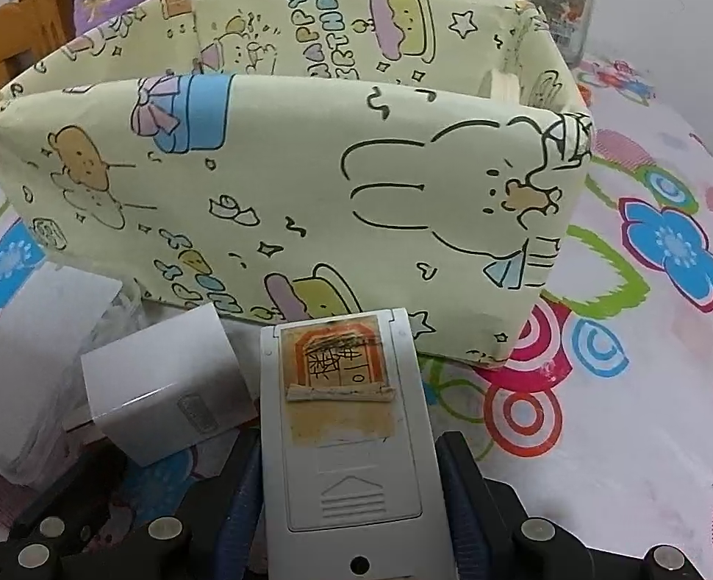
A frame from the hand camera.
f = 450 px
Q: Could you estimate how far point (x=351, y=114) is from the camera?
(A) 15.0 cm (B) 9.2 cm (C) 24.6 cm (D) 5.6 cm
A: (B) 9.2 cm
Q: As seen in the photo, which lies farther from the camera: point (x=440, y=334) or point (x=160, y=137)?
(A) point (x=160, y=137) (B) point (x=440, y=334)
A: (B) point (x=440, y=334)
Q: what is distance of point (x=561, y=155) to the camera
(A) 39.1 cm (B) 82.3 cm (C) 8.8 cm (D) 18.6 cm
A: (C) 8.8 cm
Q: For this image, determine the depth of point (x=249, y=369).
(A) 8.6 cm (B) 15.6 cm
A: (B) 15.6 cm
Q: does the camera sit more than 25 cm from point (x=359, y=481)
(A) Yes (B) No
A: (B) No
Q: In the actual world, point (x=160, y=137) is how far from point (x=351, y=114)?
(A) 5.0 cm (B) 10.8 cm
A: (A) 5.0 cm
